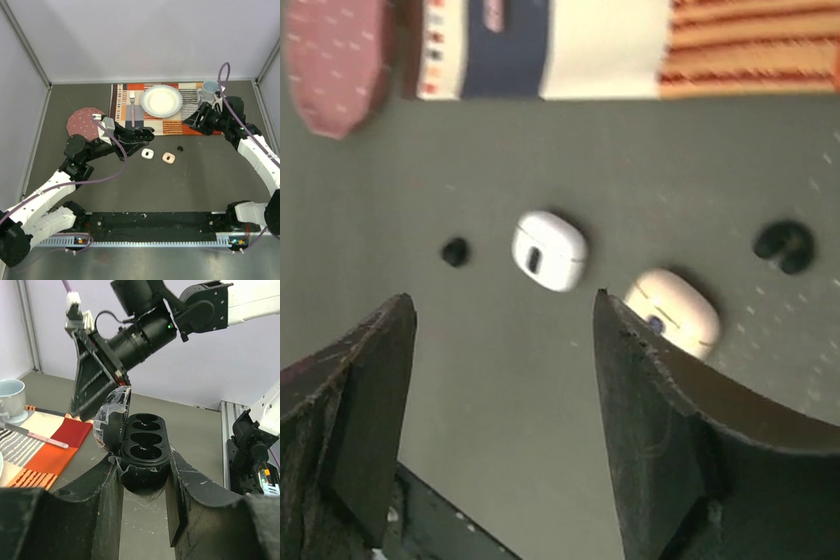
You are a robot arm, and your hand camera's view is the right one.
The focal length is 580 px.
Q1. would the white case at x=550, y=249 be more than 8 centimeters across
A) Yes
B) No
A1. B)

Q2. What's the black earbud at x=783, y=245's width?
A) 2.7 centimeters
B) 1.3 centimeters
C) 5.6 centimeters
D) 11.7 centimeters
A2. A)

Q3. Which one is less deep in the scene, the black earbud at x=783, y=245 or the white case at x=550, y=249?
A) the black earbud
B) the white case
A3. A)

